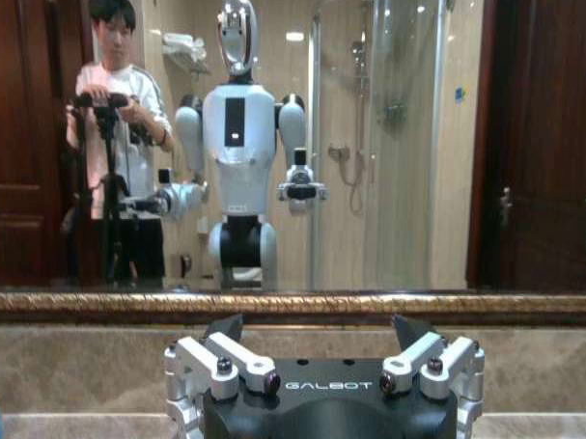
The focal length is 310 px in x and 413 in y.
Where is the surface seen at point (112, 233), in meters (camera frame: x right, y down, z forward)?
(-0.871, 0.052, 1.522)

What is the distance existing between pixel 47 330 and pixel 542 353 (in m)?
0.833

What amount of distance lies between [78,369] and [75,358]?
15 millimetres

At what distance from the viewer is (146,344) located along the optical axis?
532 mm

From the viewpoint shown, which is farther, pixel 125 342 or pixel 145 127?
pixel 145 127

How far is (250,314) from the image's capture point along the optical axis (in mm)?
518

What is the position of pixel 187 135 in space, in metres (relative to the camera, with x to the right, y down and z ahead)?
(-0.385, -0.231, 1.149)

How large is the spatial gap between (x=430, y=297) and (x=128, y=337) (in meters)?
0.513

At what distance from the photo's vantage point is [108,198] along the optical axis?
1.500 meters

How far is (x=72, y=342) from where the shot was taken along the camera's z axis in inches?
20.86

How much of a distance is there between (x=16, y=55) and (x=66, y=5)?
0.319m

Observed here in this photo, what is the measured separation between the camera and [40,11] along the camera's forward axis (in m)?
1.608

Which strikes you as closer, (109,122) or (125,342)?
(125,342)

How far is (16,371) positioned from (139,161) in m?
1.115

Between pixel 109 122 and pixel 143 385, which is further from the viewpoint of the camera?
pixel 109 122

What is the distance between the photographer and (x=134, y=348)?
1.747 ft

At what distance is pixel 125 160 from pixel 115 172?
0.061 m

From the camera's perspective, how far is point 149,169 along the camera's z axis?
1.579m

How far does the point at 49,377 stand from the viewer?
21.06 inches

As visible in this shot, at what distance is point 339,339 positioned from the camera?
20.62 inches

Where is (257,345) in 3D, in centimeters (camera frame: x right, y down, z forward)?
(-6.1, 16.0, 53.0)
